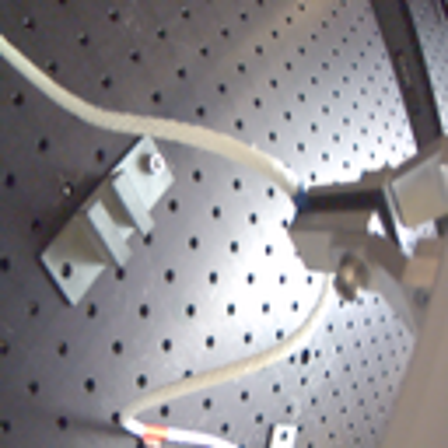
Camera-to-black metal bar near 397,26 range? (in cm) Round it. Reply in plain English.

I'd estimate 46 centimeters.

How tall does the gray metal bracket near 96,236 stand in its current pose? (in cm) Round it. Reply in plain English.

Its top is 3 centimeters up.

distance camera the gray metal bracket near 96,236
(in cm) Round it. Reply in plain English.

Roughly 19 centimeters from the viewpoint.

